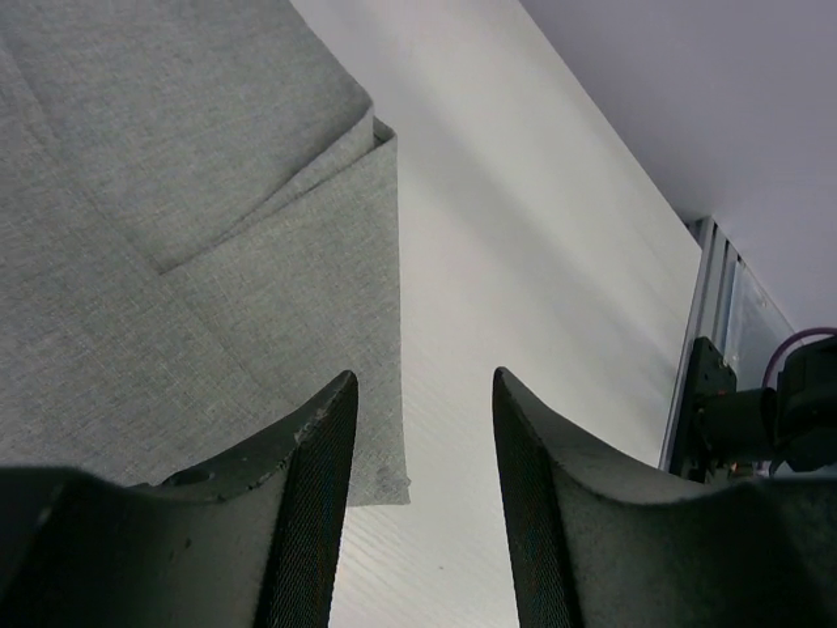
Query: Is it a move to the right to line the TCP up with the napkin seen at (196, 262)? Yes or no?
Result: no
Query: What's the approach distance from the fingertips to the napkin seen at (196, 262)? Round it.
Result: approx. 9 cm
